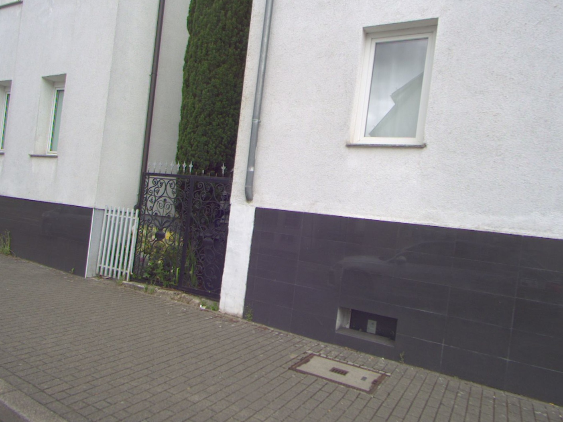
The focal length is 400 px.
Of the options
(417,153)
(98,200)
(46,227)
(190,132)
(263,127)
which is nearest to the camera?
(417,153)

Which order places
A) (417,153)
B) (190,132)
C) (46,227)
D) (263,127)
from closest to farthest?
(417,153) → (263,127) → (190,132) → (46,227)

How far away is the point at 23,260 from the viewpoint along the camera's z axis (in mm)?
7620

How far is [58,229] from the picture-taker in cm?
719

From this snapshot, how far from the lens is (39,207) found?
751cm

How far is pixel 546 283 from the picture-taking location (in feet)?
12.3

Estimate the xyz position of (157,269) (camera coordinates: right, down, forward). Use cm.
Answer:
(-200, 91, 639)

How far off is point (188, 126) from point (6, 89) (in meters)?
5.28

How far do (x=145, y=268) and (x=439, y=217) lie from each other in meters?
4.75

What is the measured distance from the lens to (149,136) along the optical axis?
7490 mm

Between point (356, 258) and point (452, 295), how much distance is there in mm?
1091

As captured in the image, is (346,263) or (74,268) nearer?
(346,263)

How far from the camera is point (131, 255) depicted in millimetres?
7192

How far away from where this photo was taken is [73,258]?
22.6ft

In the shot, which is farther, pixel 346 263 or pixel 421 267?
pixel 346 263

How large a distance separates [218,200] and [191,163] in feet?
2.44

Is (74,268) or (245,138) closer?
(245,138)

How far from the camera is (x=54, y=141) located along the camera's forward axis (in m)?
8.08

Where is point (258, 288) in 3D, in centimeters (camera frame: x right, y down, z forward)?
(-31, 99, 523)

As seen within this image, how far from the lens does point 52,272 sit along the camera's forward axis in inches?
271

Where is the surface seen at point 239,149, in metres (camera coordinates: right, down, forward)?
(-0.58, -0.83, 5.59)

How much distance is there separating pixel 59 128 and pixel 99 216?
2.48m

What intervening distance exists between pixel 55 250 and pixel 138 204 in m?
1.65
